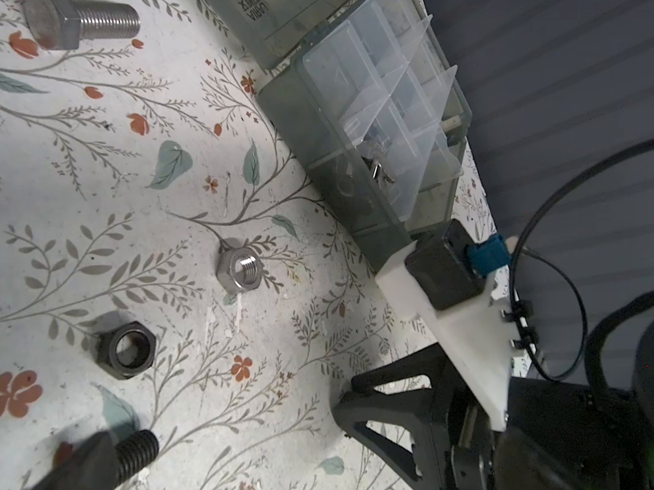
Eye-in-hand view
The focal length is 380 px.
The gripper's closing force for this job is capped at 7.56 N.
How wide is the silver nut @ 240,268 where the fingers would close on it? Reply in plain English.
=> About 2.7 cm.
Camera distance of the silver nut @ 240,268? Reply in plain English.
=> Approximately 22.0 cm.
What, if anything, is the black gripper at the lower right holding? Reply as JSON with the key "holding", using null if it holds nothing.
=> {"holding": null}
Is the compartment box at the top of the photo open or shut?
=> The compartment box is open.
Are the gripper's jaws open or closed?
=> The gripper's jaws look open.
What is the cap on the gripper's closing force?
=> 7.56 N
